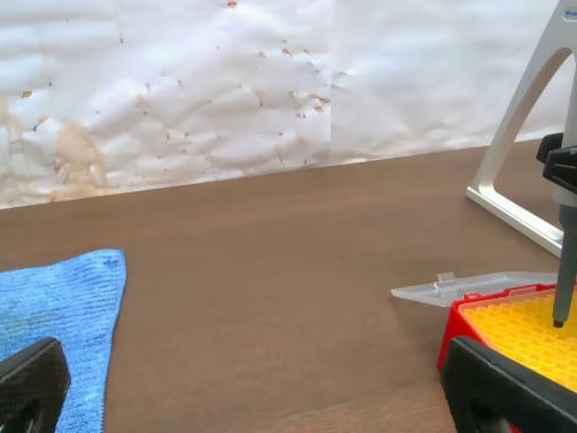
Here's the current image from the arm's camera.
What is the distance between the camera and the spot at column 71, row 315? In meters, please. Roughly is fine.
about 0.34 meters
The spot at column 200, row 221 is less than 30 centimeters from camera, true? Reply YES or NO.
NO
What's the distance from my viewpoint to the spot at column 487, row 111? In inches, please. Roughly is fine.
about 28 inches
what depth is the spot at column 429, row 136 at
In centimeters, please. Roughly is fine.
about 70 centimeters
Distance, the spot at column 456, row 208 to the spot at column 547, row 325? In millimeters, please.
about 268 millimeters
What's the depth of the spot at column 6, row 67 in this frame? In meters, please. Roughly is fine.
about 0.46 meters
